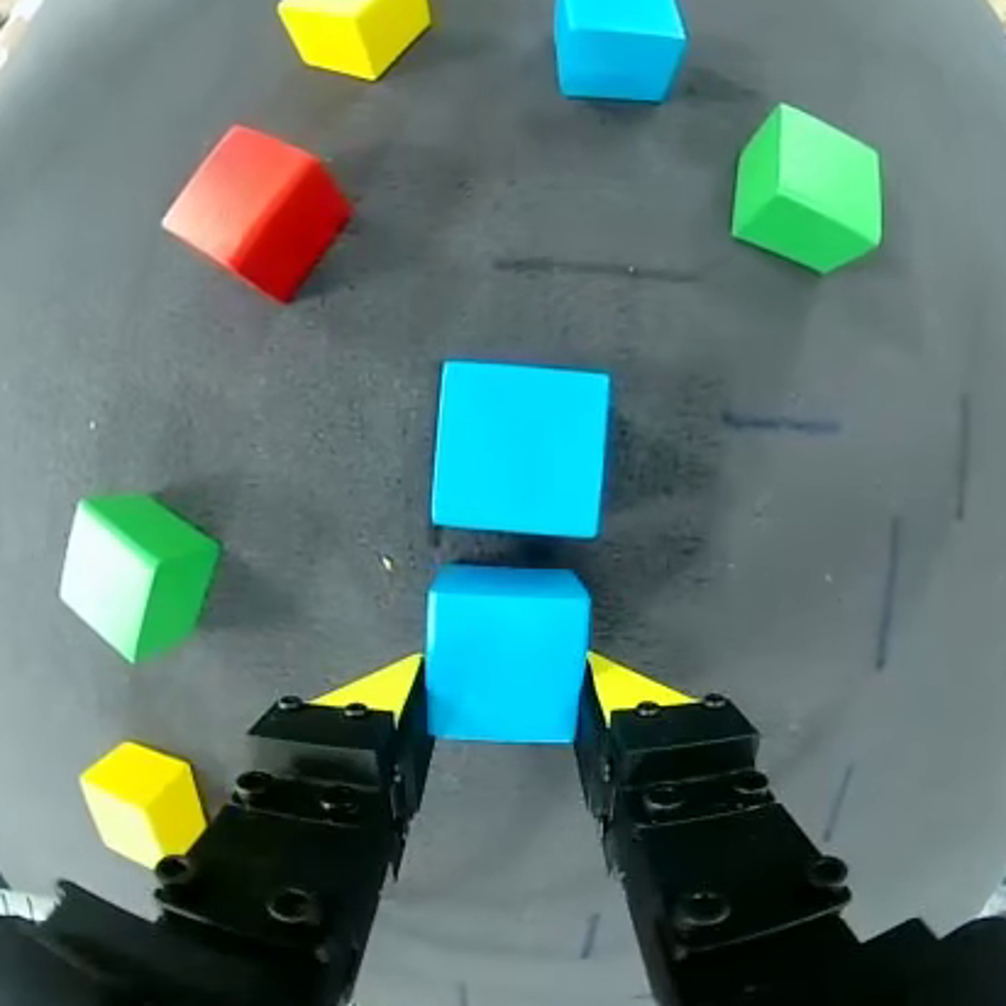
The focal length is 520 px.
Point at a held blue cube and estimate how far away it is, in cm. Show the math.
Location: (509, 645)
Edges: (424, 651), (585, 659)
Size in the image = √((585 − 424)² + (659 − 651)²) = 161 px
Physical size ≈ 2.8 cm
Distance = focal length × physical size ÷ size in the image = 520 × 2.8 ÷ 161 = 9.0 cm
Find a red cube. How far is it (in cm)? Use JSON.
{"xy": [257, 208], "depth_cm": 8.9}
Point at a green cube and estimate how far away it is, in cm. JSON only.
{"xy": [142, 577], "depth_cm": 9.0}
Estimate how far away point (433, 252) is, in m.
0.118
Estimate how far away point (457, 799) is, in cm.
12.2
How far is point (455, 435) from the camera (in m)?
0.090
